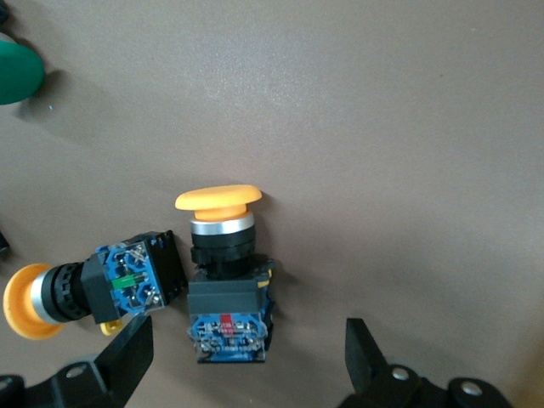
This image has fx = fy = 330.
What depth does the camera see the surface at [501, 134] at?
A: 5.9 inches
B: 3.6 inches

A

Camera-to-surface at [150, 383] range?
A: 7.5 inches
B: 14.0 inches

A

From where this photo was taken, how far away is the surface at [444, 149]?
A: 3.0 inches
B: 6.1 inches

B

